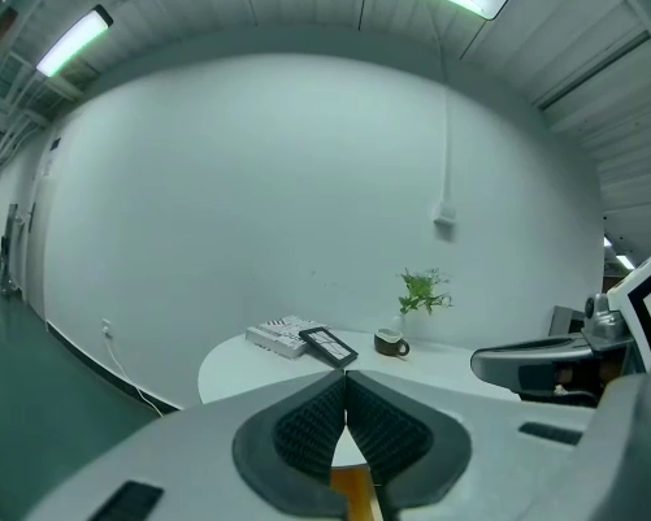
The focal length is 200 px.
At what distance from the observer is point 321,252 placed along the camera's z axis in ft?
2.62

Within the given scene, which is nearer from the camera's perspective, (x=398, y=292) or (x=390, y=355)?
(x=390, y=355)

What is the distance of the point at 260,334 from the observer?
0.51m

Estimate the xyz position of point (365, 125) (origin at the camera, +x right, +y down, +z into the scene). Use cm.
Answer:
(17.9, -64.1, 82.2)

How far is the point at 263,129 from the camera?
82.6 centimetres

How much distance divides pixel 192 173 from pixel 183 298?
0.59 metres

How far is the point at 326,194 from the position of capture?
31.80 inches

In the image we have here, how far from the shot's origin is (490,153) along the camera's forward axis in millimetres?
815

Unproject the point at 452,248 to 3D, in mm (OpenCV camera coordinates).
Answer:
(578, -62, 791)

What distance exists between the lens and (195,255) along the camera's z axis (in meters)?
0.81

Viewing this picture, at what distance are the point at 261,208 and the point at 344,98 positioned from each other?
2.255 feet

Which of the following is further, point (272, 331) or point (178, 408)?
point (178, 408)

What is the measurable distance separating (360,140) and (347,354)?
0.87 m

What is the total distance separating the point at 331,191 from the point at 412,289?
50.7 cm

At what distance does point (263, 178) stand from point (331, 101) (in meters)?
0.51

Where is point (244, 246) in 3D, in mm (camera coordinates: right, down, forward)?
(-339, -63, 803)

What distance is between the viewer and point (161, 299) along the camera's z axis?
0.80m

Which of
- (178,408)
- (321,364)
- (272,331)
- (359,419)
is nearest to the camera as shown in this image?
(359,419)

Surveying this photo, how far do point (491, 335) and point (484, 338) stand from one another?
0.182ft

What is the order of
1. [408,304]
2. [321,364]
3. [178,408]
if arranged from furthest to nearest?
[178,408] > [408,304] > [321,364]

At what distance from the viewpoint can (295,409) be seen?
58 millimetres

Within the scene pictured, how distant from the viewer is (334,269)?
31.24 inches

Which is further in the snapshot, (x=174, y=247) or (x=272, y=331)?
(x=174, y=247)
